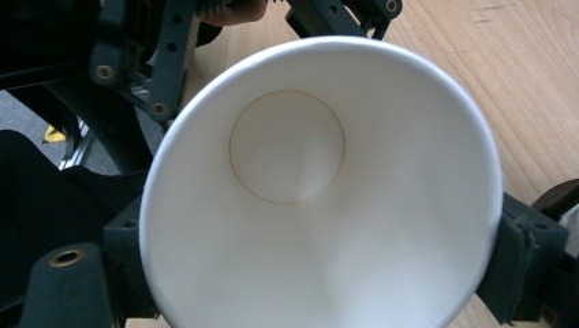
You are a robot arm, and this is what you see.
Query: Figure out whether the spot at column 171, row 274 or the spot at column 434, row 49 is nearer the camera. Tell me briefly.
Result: Closer: the spot at column 171, row 274
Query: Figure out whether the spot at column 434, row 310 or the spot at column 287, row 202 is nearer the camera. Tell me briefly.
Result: Closer: the spot at column 434, row 310
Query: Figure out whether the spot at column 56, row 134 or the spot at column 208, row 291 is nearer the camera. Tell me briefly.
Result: Closer: the spot at column 208, row 291
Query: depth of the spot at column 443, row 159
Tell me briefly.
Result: Close to 7.5 cm.
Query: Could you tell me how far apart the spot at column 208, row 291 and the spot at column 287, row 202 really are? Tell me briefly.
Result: About 6.3 cm apart.
